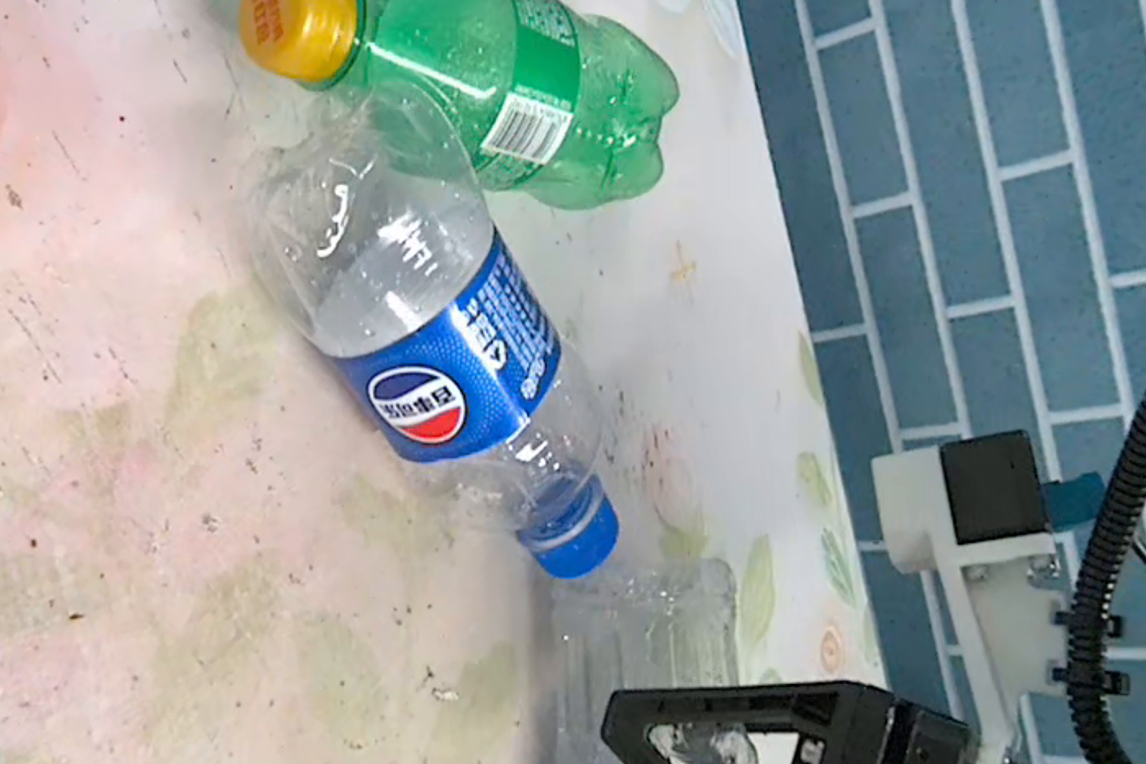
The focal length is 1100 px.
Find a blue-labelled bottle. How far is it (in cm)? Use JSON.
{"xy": [380, 254], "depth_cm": 28.5}
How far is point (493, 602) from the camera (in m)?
0.370
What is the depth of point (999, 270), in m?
0.599
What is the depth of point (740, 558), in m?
0.503
